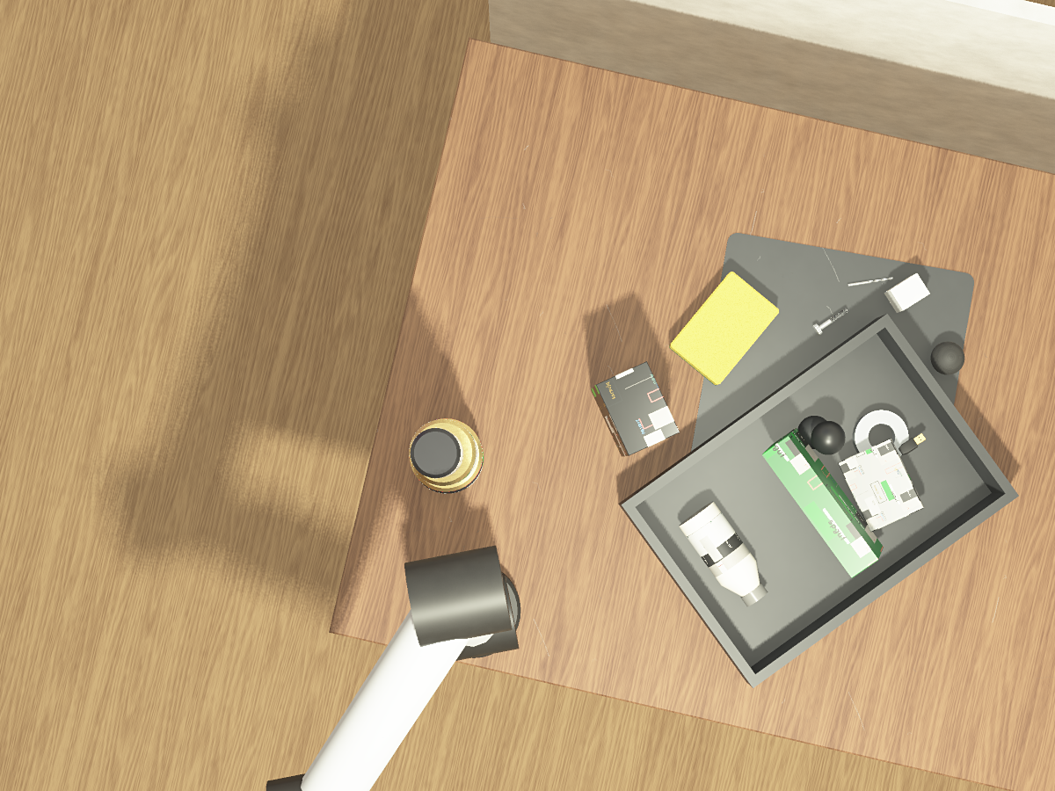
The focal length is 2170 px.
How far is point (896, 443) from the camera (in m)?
2.559
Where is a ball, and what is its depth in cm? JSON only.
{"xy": [948, 358], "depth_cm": 254.6}
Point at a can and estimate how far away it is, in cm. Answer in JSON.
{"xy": [436, 453], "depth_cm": 226.4}
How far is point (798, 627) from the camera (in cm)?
257.0
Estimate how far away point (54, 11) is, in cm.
343.0
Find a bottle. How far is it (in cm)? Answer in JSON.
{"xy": [723, 553], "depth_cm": 252.2}
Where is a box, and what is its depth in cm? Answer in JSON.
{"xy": [881, 485], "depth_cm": 252.4}
